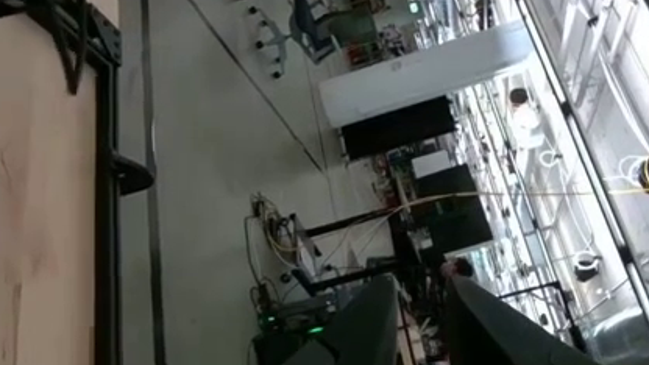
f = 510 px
What is the distance between the camera and the point at x=197, y=311? Answer: 2.6 metres
What is the distance between the camera and the point at x=138, y=348? Answer: 2.1 metres
What is the distance between the camera and the point at x=280, y=230? Answer: 3.9 metres
What is the distance between the camera and the point at x=248, y=298? Answer: 3.2 metres
What is the distance between the camera and the point at x=593, y=158? Answer: 4.4 metres
What is the distance between the camera and the point at x=381, y=60? Answer: 5.6 metres
